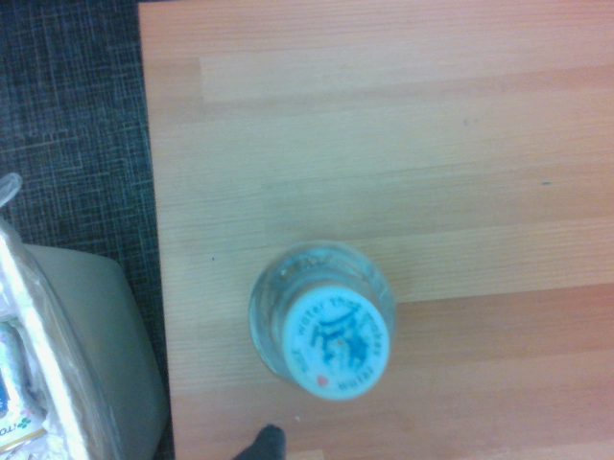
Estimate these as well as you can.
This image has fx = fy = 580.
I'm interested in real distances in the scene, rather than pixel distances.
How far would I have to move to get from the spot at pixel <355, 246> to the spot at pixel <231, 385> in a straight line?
That's roughly 120 millimetres.
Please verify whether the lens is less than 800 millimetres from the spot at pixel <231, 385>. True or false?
True.
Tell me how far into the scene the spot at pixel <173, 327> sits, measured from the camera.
I'd estimate 373 millimetres.
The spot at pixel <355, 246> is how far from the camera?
Roughly 383 millimetres from the viewpoint.
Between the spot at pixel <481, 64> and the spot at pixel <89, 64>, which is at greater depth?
Looks like the spot at pixel <89, 64>.
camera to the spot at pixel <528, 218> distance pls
Maybe 390 millimetres.
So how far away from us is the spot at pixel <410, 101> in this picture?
I'd say 390 millimetres.
